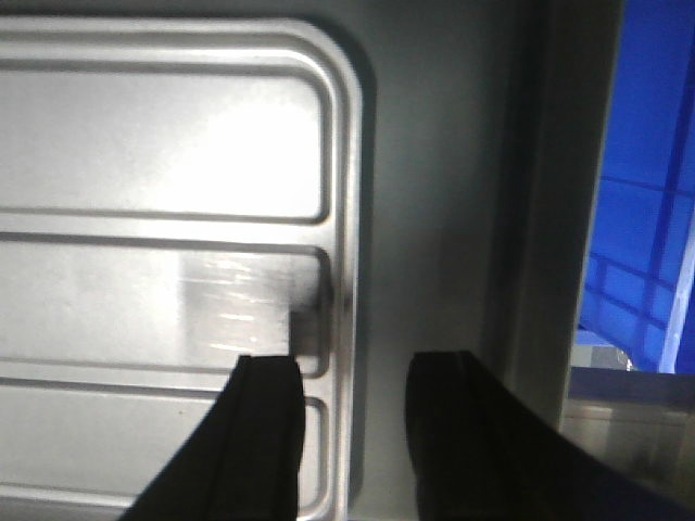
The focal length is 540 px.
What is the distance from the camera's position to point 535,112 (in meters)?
0.143

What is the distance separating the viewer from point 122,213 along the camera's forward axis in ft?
0.485

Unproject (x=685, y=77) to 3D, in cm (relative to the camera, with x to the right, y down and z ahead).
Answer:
(25.9, -12.6, 41.3)

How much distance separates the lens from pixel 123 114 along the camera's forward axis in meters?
0.140

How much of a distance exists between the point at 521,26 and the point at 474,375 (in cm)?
9.0

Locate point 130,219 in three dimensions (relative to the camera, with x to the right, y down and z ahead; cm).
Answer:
(-5.9, -0.6, 14.8)

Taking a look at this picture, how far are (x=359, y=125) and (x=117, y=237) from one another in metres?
0.074

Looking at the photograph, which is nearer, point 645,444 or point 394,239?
point 394,239

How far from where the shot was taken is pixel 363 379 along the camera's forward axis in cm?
16.5

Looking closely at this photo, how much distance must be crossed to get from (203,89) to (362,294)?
71 millimetres

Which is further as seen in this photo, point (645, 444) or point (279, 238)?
point (645, 444)

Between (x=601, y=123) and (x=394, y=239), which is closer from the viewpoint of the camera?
(x=601, y=123)

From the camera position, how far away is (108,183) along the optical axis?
0.145 m

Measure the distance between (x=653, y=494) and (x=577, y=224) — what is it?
80 mm

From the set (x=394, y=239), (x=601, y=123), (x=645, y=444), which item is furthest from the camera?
(x=645, y=444)

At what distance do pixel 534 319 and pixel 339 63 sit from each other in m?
0.088

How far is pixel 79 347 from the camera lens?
0.160 m

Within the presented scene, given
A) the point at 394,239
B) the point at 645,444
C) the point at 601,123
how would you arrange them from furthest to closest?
the point at 645,444, the point at 394,239, the point at 601,123

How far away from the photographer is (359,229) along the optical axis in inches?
6.00

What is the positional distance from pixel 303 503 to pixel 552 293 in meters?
0.099

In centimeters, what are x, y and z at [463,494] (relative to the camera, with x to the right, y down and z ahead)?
(1.5, 3.4, 7.2)

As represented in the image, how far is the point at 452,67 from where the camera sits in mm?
140

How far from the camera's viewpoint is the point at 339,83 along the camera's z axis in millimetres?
136
